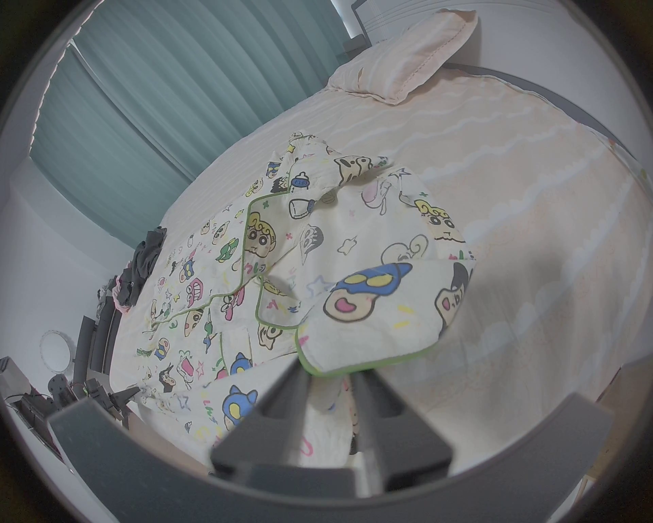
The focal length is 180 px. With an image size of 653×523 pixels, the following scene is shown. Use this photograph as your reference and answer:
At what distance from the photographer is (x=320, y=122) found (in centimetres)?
39.1

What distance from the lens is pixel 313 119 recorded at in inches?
17.21

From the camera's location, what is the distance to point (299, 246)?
7.76 inches

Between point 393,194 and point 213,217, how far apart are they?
1.269 ft

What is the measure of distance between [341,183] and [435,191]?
96 mm

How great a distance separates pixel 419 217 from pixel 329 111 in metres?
0.500

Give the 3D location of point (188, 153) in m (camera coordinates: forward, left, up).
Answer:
(1.133, 1.197, 0.941)

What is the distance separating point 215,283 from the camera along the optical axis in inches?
8.87

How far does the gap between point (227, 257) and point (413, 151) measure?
294 mm

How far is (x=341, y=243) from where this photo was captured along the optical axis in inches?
6.16

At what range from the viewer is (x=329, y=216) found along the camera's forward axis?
0.186 m

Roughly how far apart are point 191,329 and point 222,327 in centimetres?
9.1

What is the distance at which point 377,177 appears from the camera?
18.2 cm

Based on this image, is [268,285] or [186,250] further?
[186,250]

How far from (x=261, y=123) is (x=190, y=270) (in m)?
1.419

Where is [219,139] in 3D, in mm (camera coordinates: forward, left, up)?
(1143, 883, 1012)

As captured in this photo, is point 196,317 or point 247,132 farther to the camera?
point 247,132

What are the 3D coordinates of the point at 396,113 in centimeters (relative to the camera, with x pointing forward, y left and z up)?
(25.9, -13.4, 27.9)

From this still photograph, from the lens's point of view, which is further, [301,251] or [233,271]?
[233,271]

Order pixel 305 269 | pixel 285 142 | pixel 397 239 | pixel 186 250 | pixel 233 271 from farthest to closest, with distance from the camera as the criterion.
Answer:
1. pixel 285 142
2. pixel 186 250
3. pixel 233 271
4. pixel 305 269
5. pixel 397 239

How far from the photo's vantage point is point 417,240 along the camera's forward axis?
4.96 inches

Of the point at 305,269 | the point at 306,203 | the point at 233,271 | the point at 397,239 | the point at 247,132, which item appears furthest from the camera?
the point at 247,132

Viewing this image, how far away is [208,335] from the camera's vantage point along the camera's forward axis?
0.172 m
